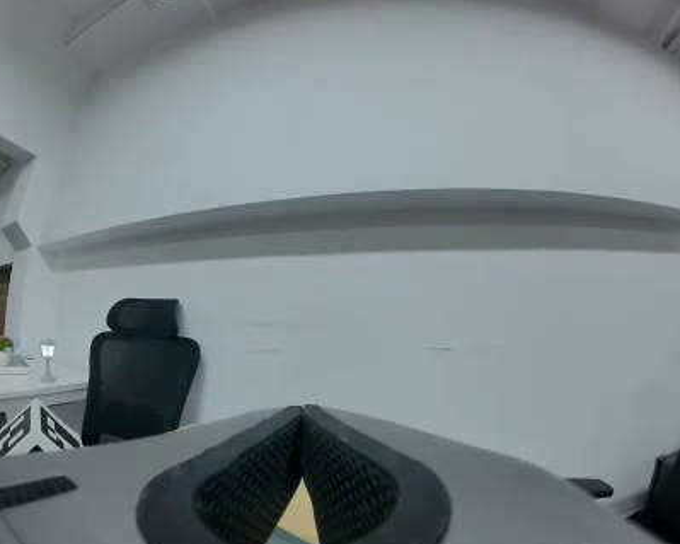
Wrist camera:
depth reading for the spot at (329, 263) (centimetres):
93.3
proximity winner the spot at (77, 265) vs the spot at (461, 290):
spot at (461, 290)
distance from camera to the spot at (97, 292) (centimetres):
102.5
